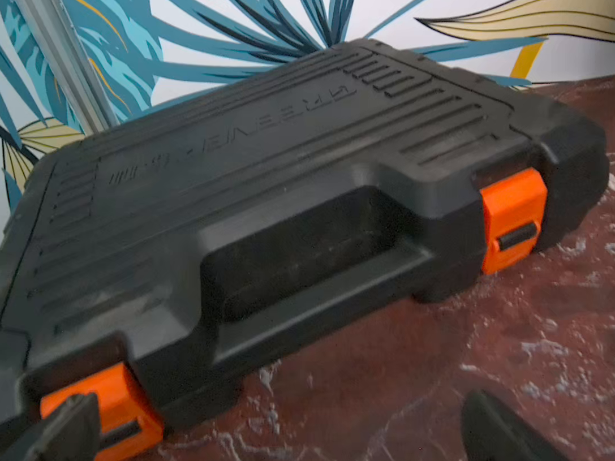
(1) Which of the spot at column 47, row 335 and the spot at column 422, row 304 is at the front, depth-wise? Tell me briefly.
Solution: Looks like the spot at column 47, row 335.
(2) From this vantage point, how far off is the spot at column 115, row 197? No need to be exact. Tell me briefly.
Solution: 25cm, roughly.
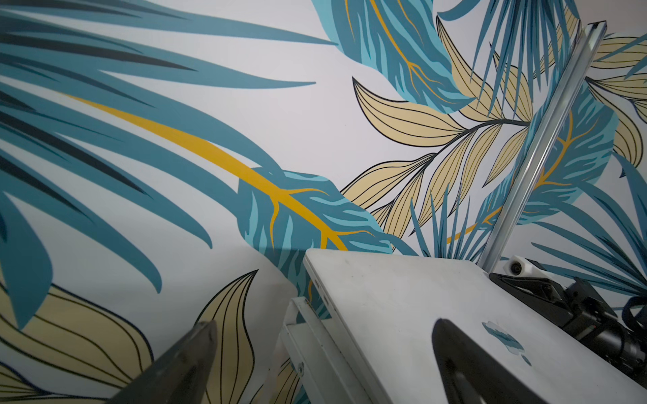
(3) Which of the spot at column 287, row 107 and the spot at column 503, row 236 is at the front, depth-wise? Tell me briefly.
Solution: Looks like the spot at column 287, row 107.
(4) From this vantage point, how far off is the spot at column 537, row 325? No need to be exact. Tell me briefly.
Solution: 25cm, roughly.
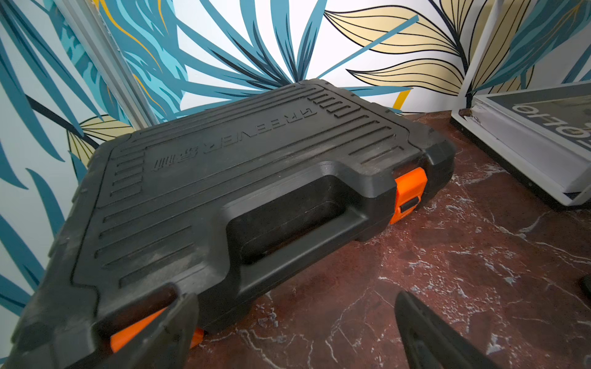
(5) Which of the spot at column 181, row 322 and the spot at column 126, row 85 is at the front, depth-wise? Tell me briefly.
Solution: Looks like the spot at column 181, row 322.
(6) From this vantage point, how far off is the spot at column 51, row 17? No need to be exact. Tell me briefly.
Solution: 29cm, roughly.
